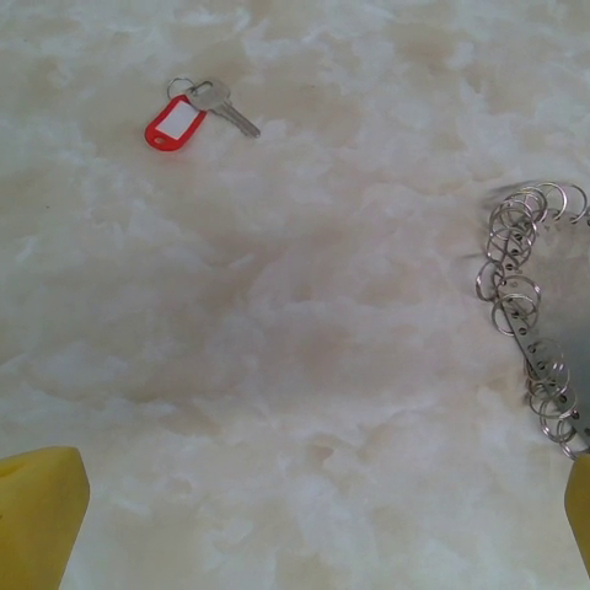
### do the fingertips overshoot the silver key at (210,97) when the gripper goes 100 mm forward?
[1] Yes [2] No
2

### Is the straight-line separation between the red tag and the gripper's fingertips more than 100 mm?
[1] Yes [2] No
1

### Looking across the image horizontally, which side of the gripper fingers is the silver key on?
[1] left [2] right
1

